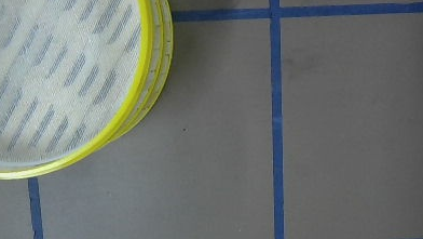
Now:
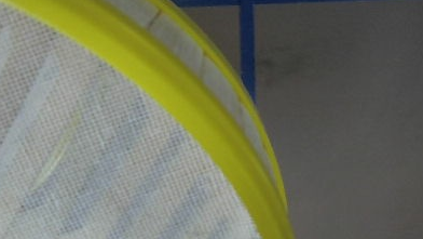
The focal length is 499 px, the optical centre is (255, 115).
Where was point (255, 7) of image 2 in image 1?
[281, 19]
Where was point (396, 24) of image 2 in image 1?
[381, 32]
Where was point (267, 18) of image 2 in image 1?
[289, 28]
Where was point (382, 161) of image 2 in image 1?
[377, 139]
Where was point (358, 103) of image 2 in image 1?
[357, 92]
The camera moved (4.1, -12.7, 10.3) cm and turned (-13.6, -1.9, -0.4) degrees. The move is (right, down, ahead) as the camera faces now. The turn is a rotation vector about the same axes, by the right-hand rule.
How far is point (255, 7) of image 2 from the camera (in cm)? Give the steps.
In image 1: (281, 19)
Lens distortion: small
Corrected for the turn = (281, 19) rotated by (13.6, 1.9, 0.4) degrees = (302, -112)
Shift in y = -112 − 7 = -119 px
Pixels from centre = -112 − 115 = -227 px
Depth = (focal length × move down − pixels from centre × move ahead) ÷ shift = (499 × (-12.7) − (-227) × 10.3) ÷ (-119) = (-6337.3 − (-2338.1)) ÷ (-119) = -3999.2 ÷ (-119) = 33.6 cm
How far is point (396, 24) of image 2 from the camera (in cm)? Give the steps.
In image 1: (381, 32)
Lens distortion: small
Corrected for the turn = (381, 32) rotated by (13.6, 1.9, 0.4) degrees = (410, -98)
Shift in y = -98 − 24 = -122 px
Pixels from centre = -98 − 115 = -213 px
Depth = (focal length × move down − pixels from centre × move ahead) ÷ shift = (499 × (-12.7) − (-213) × 10.3) ÷ (-122) = (-6337.3 − (-2193.9)) ÷ (-122) = -4143.4 ÷ (-122) = 34.0 cm
